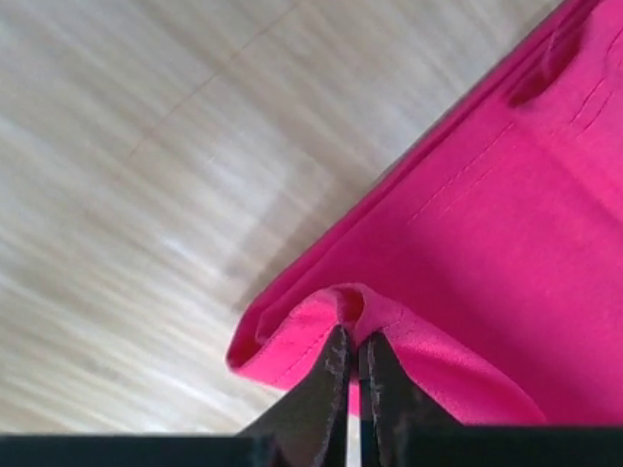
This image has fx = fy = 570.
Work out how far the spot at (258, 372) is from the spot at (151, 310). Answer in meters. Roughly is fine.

About 0.04 m

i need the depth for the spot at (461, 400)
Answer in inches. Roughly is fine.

About 7 in

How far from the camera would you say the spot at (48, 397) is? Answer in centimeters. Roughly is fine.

About 23 cm

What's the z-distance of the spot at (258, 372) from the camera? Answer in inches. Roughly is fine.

About 8 in

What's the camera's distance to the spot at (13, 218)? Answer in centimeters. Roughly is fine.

About 18 cm

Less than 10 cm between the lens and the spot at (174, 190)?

No

